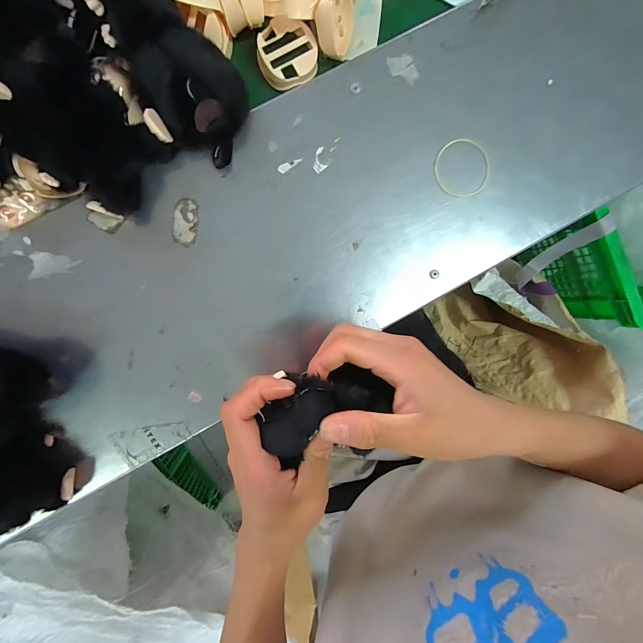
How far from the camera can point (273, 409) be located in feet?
0.648

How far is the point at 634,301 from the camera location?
1.726 feet

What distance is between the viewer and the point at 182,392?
29.2 centimetres

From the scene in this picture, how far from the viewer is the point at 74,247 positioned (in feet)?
0.891

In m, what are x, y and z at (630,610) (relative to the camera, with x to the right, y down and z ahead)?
(0.191, 0.179, 0.188)

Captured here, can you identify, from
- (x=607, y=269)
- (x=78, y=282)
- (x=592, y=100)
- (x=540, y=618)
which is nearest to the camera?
(x=540, y=618)

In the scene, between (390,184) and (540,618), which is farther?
(390,184)

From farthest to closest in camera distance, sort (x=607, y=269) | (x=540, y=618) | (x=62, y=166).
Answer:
(x=607, y=269) → (x=62, y=166) → (x=540, y=618)

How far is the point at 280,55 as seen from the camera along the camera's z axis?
282 mm

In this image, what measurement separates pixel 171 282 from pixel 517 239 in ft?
1.139

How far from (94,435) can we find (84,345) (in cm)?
8.5

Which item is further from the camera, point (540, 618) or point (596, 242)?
point (596, 242)

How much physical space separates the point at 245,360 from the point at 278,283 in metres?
0.080

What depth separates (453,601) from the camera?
243 mm

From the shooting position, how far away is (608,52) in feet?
0.972

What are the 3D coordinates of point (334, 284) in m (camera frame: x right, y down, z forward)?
(0.013, -0.037, 0.297)

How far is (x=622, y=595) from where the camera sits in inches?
7.78

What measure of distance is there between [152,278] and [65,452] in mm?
182

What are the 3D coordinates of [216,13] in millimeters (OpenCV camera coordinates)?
(-89, -261, 257)

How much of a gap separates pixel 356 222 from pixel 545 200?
7.80 inches

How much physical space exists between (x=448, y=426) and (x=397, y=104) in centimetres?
29.1

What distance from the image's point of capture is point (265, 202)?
0.283 meters

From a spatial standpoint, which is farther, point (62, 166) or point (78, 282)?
point (78, 282)
